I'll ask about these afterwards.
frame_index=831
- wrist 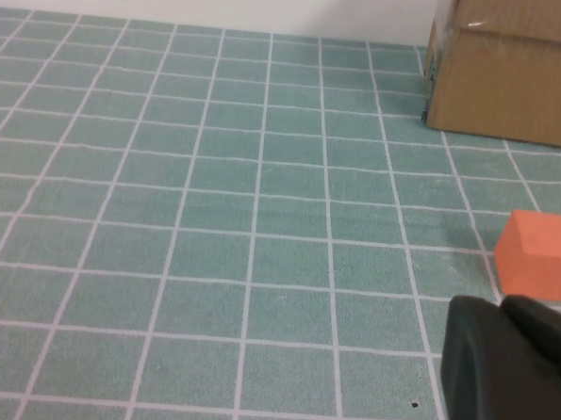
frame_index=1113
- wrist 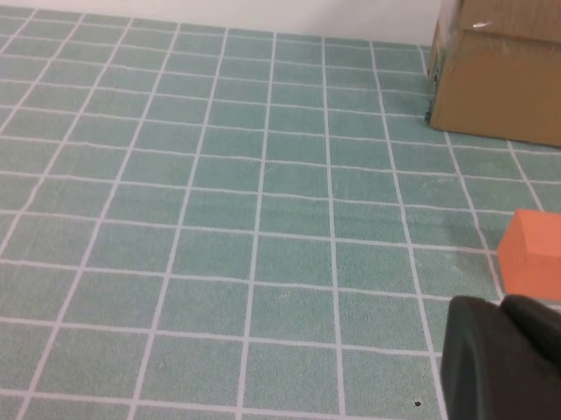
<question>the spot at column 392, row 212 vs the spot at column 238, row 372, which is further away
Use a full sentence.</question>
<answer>From the camera's viewpoint, the farther of the spot at column 392, row 212 and the spot at column 238, row 372 is the spot at column 392, row 212.</answer>
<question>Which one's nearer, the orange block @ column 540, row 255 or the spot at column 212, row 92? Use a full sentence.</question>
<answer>Between the orange block @ column 540, row 255 and the spot at column 212, row 92, the one that comes first in depth is the orange block @ column 540, row 255.</answer>
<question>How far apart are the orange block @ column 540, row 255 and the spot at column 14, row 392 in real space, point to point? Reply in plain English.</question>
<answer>Straight-line distance, the orange block @ column 540, row 255 to the spot at column 14, row 392: 28 centimeters.</answer>
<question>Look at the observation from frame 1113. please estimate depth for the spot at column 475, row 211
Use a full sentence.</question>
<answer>The spot at column 475, row 211 lies at roughly 40 centimeters from the camera.</answer>
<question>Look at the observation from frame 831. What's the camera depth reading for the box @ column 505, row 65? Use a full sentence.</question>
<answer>Along the camera's viewing axis, the box @ column 505, row 65 is 43 centimeters out.</answer>
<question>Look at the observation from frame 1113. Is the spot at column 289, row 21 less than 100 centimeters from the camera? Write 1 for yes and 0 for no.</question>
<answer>1</answer>
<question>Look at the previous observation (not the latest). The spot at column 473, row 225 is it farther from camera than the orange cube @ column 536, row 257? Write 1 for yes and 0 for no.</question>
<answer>1</answer>
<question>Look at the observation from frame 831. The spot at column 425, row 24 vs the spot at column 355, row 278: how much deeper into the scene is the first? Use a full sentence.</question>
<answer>From the camera, the spot at column 425, row 24 is more distant than the spot at column 355, row 278 by 25 centimeters.</answer>
